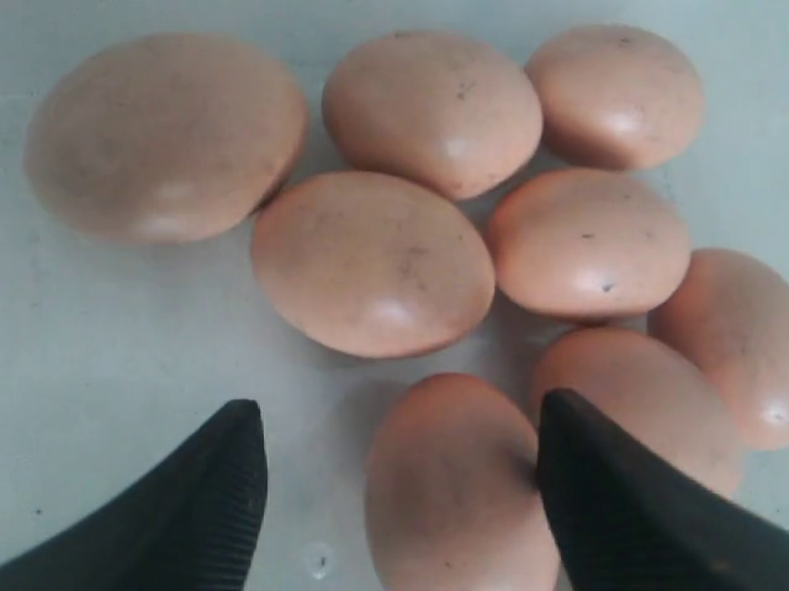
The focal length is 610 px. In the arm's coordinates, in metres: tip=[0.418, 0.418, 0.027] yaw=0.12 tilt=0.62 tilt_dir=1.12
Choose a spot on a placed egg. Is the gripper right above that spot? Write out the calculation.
Placed egg: pixel (160, 142)
Spot straight below the gripper: (366, 432)
Gap right in the picture ~ -0.049 m
Gap up in the picture ~ 0.055 m
Picture right, in the arm's axes = (cos(yaw), sin(yaw)) = (cos(0.12), sin(0.12)) = (0.993, 0.120)
Picture up, in the arm's axes = (-sin(yaw), cos(yaw)) = (-0.120, 0.993)
Move = gap right * picture right + gap up * picture up = -0.049 * (0.993, 0.120) + 0.055 * (-0.120, 0.993) = (-0.055, 0.049) m
New position = tip + move = (0.418, 0.418) + (-0.055, 0.049) = (0.363, 0.467) m
Distance to move = sqrt((-0.055)**2 + 0.049**2) = 0.074 m
Lined up (within 0.02 m)? 0.074 >= 0.02, so no
